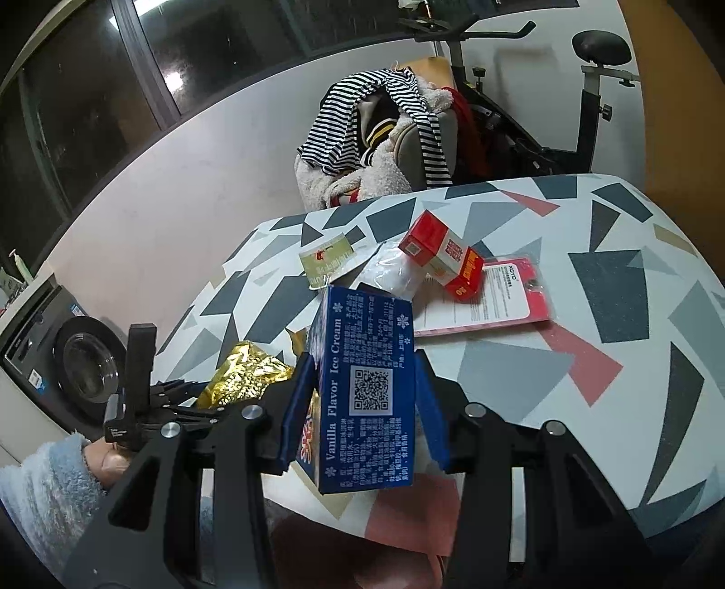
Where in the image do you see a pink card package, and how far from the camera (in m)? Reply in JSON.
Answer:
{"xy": [490, 307], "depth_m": 0.258}

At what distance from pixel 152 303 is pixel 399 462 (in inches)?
55.70

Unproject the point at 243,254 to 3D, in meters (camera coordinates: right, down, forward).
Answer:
(-0.298, -0.090, 0.650)

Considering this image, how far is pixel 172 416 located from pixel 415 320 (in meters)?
0.256

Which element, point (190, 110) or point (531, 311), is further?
point (190, 110)

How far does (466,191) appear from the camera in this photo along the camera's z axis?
493mm

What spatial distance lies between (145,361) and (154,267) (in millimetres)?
1131

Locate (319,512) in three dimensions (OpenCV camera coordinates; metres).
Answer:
(-0.037, 0.189, 0.180)

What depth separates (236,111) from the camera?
0.896m

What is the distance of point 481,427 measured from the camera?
0.068 meters

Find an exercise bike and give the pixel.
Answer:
(589, 90)

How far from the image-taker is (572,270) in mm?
258

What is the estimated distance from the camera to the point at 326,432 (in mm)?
92

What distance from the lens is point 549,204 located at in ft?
1.206

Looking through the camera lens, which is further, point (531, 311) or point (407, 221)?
point (407, 221)

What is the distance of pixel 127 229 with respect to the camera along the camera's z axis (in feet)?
2.865

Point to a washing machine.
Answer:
(86, 358)

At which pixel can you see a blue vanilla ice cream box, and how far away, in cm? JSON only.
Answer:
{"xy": [367, 390], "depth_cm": 10.4}

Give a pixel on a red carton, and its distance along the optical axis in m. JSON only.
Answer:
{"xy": [447, 258], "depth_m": 0.260}

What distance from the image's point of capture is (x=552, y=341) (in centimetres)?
21.4

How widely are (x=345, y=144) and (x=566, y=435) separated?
3.142ft

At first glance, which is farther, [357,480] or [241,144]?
[241,144]
